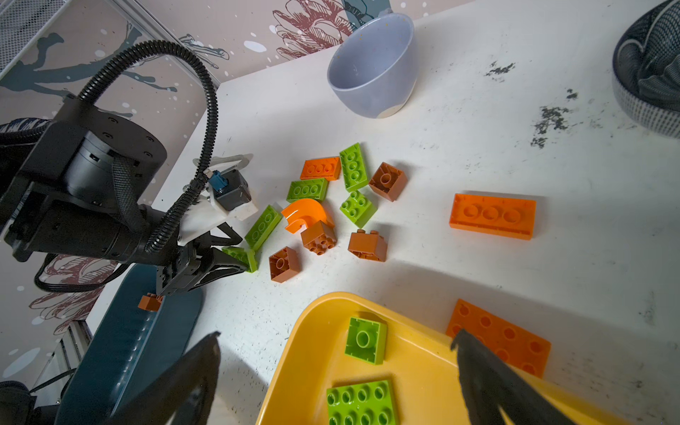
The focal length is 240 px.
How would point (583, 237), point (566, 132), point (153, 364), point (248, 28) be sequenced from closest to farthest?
point (583, 237) < point (566, 132) < point (153, 364) < point (248, 28)

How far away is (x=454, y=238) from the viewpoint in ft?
0.775

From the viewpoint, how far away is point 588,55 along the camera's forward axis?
24.2cm

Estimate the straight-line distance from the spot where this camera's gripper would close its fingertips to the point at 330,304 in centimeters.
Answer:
11.9

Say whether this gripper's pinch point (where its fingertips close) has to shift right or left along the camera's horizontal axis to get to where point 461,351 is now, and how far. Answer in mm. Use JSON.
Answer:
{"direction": "right", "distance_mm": 46}

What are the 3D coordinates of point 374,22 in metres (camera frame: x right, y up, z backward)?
(0.046, 0.234, -0.321)

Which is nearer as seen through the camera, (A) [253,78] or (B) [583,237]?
(B) [583,237]

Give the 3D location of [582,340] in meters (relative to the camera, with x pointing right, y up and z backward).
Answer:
(0.171, -0.087, -0.168)

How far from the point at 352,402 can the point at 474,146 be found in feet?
0.882

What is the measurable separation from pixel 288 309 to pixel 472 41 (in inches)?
16.22

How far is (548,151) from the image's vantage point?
0.226 m

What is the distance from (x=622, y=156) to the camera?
197mm

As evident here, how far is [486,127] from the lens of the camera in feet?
0.873

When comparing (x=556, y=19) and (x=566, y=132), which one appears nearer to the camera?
(x=566, y=132)

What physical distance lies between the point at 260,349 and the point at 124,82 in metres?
0.755

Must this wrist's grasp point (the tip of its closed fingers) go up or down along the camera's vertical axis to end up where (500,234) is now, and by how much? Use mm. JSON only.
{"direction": "up", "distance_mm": 29}

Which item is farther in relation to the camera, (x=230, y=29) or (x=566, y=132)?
(x=230, y=29)

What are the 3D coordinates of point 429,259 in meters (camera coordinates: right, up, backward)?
(0.090, -0.048, -0.241)

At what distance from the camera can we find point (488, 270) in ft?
0.697

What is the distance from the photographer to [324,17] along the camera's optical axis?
1.578ft

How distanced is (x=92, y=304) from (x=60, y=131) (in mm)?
716

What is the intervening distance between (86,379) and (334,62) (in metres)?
0.589

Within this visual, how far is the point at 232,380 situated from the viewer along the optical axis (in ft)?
0.983

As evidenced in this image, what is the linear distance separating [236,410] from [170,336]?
5.56 inches

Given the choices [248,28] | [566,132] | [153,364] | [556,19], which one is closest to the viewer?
[566,132]

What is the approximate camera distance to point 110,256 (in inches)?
9.05

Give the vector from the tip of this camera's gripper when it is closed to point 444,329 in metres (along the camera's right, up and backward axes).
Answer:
(0.093, -0.049, -0.115)
